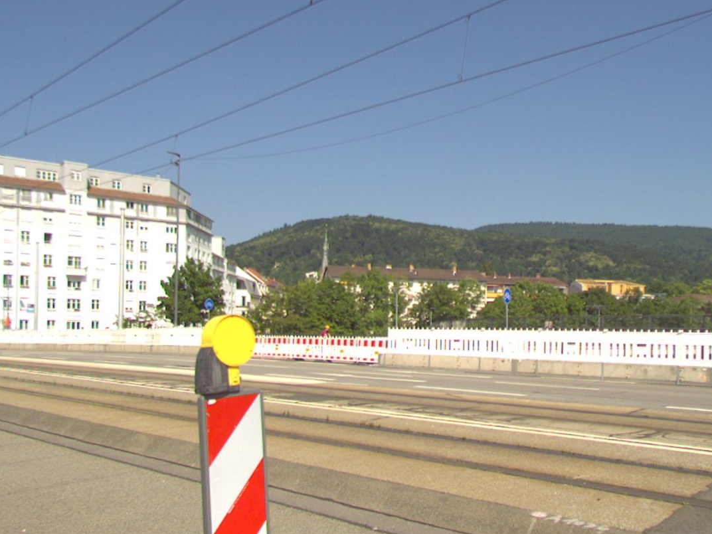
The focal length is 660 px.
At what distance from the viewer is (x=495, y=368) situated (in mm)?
21634

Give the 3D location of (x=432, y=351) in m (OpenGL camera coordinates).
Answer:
(2.79, -2.97, -23.73)

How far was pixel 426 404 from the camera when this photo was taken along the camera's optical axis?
10.5 meters

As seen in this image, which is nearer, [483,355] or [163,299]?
[483,355]

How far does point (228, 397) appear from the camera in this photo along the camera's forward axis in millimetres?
11486

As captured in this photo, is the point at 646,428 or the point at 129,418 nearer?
the point at 646,428

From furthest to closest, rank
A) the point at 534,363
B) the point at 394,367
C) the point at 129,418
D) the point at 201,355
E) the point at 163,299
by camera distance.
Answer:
1. the point at 163,299
2. the point at 201,355
3. the point at 394,367
4. the point at 534,363
5. the point at 129,418

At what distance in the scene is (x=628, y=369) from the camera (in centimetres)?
1856

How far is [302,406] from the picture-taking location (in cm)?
1009

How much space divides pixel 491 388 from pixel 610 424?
26.2 ft

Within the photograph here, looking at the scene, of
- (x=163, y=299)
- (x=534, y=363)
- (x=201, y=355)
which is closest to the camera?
(x=534, y=363)

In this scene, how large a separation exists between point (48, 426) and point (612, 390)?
12481 mm

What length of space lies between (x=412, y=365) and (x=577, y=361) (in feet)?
21.0

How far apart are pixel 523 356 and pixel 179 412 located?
14.0 metres

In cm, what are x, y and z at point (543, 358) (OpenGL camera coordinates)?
(597, -285, -2058)

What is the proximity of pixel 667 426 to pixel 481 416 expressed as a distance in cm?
236

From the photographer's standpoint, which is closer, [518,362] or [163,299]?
[518,362]

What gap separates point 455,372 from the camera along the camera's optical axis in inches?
893

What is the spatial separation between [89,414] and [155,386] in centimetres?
461

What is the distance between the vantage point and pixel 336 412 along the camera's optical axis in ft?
30.9

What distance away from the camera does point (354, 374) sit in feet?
71.0

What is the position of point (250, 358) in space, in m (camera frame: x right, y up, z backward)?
(-5.03, -4.31, -32.02)

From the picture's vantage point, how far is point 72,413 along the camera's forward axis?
31.6ft
